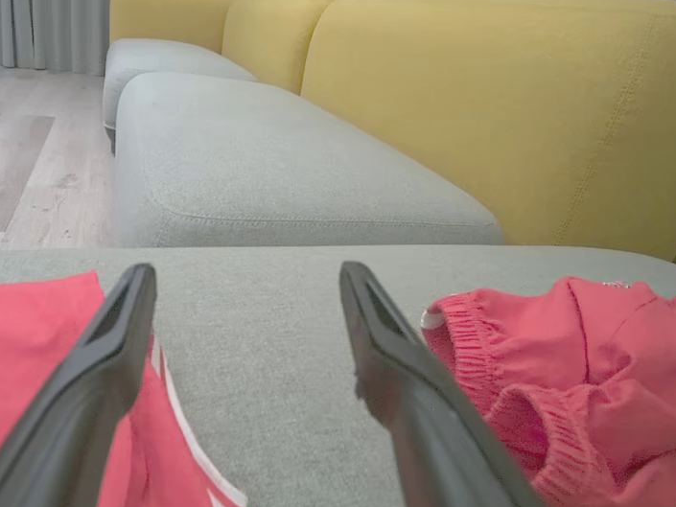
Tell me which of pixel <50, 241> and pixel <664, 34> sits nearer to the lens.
Pixel <664, 34>

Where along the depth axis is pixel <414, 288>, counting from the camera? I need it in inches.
15.5 in

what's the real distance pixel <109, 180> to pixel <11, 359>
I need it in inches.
54.6 in

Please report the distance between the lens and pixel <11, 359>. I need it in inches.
6.8 in

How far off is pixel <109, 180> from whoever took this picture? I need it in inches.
55.0 in

